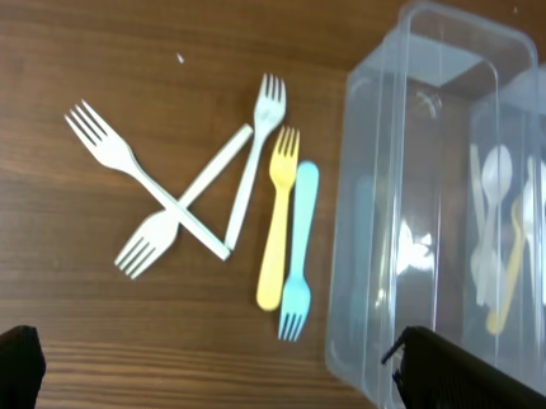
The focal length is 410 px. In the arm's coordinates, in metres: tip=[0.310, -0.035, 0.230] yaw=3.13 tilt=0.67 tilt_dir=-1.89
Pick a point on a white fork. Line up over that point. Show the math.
White fork: at (103, 142)
Where the gripper would land: (150, 294)
Offset right in the image ≈ -0.042 m
Offset up in the image ≈ 0.122 m
Image right, in the arm's axes = (cos(yaw), sin(yaw)) = (cos(3.13), sin(3.13)) = (-1.000, 0.012)
Image up, in the arm's axes = (-sin(yaw), cos(yaw)) = (-0.012, -1.000)
Move = offset right × image right + offset up × image up = -0.042 × (-1.000, 0.012) + 0.122 × (-0.012, -1.000) = (0.041, -0.123) m
New position = tip + move = (0.310, -0.035) + (0.041, -0.123) = (0.351, -0.158) m
Distance to move = √(0.041² + (-0.123)²) = 0.130 m
Lined up to begin with (within 0.02 m)? 0.130 ≥ 0.02, so no
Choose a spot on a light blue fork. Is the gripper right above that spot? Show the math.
Light blue fork: at (295, 308)
Where the gripper would land: (150, 294)
Offset right in the image ≈ 0.121 m
Offset up in the image ≈ -0.012 m
Image right, in the arm's axes = (cos(yaw), sin(yaw)) = (cos(3.13), sin(3.13)) = (-1.000, 0.012)
Image up, in the arm's axes = (-sin(yaw), cos(yaw)) = (-0.012, -1.000)
Move = offset right × image right + offset up × image up = 0.121 × (-1.000, 0.012) + (-0.012) × (-0.012, -1.000) = (-0.121, 0.013) m
New position = tip + move = (0.310, -0.035) + (-0.121, 0.013) = (0.189, -0.022) m
Distance to move = √((-0.121)² + 0.013²) = 0.122 m
Lined up (within 0.02 m)? 0.122 ≥ 0.02, so no
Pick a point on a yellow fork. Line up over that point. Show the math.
Yellow fork: at (287, 147)
Where the gripper would land: (150, 294)
Offset right in the image ≈ 0.118 m
Offset up in the image ≈ 0.130 m
Image right, in the arm's axes = (cos(yaw), sin(yaw)) = (cos(3.13), sin(3.13)) = (-1.000, 0.012)
Image up, in the arm's axes = (-sin(yaw), cos(yaw)) = (-0.012, -1.000)
Move = offset right × image right + offset up × image up = 0.118 × (-1.000, 0.012) + 0.130 × (-0.012, -1.000) = (-0.120, -0.129) m
New position = tip + move = (0.310, -0.035) + (-0.120, -0.129) = (0.190, -0.164) m
Distance to move = √((-0.120)² + (-0.129)²) = 0.176 m
Lined up to begin with (within 0.02 m)? 0.176 ≥ 0.02, so no
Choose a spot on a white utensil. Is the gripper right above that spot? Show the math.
White utensil: at (269, 108)
Where the gripper would land: (150, 294)
Offset right in the image ≈ 0.098 m
Offset up in the image ≈ 0.162 m
Image right, in the arm's axes = (cos(yaw), sin(yaw)) = (cos(3.13), sin(3.13)) = (-1.000, 0.012)
Image up, in the arm's axes = (-sin(yaw), cos(yaw)) = (-0.012, -1.000)
Move = offset right × image right + offset up × image up = 0.098 × (-1.000, 0.012) + 0.162 × (-0.012, -1.000) = (-0.100, -0.161) m
New position = tip + move = (0.310, -0.035) + (-0.100, -0.161) = (0.210, -0.196) m
Distance to move = √((-0.100)² + (-0.161)²) = 0.190 m
Lined up (within 0.02 m)? 0.190 ≥ 0.02, so no
